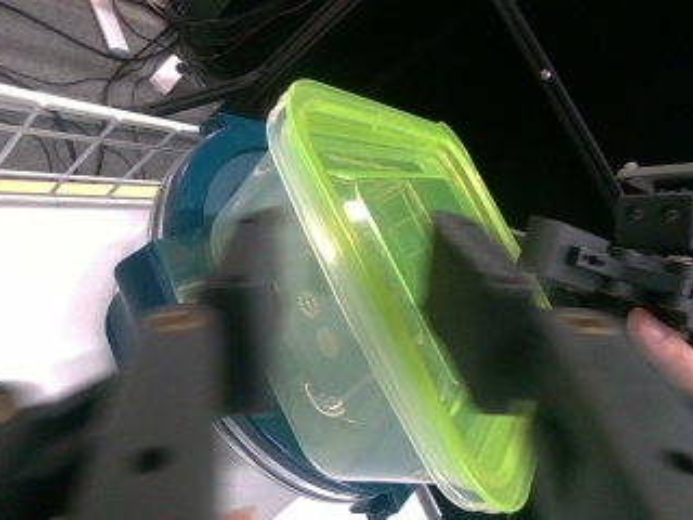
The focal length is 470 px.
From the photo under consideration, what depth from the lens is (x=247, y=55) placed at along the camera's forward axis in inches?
57.36

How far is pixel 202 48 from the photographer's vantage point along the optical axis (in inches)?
59.72

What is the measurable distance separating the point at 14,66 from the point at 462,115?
3.769ft

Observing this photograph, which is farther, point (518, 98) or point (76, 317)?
point (518, 98)

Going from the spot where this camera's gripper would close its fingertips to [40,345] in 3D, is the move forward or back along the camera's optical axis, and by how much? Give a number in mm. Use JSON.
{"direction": "forward", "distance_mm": 45}

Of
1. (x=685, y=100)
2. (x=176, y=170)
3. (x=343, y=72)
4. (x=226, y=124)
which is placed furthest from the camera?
(x=343, y=72)

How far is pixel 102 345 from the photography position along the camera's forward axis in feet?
0.555

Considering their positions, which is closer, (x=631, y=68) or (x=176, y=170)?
(x=176, y=170)

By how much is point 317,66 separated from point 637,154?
0.874m

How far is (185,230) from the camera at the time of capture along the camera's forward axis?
5.33 inches

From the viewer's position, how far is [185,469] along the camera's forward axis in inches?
1.93

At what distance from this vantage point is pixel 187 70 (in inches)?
62.35

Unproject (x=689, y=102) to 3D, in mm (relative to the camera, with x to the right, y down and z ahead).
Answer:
(767, -352, 1084)

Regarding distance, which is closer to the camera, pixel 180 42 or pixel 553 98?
pixel 553 98

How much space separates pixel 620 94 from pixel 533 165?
0.245 metres

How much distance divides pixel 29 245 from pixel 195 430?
0.496 ft

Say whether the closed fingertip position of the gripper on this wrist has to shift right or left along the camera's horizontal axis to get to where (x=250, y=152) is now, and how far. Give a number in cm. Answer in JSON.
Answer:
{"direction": "left", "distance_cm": 3.7}

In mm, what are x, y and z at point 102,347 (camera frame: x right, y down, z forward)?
(-90, 32, 169)

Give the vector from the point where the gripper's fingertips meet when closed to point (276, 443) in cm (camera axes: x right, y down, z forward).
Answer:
(-1.9, 5.5, 2.0)

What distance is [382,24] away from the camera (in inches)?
49.79

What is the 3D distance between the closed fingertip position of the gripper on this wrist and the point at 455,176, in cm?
11.2

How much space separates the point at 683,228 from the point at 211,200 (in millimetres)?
251

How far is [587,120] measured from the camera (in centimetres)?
120.3

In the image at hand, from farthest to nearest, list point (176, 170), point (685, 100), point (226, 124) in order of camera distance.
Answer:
point (685, 100) > point (226, 124) > point (176, 170)

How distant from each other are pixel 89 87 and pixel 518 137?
1184mm

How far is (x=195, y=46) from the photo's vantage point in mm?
1523

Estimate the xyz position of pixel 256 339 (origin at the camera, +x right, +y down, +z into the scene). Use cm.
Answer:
(-1.5, 1.3, 7.9)
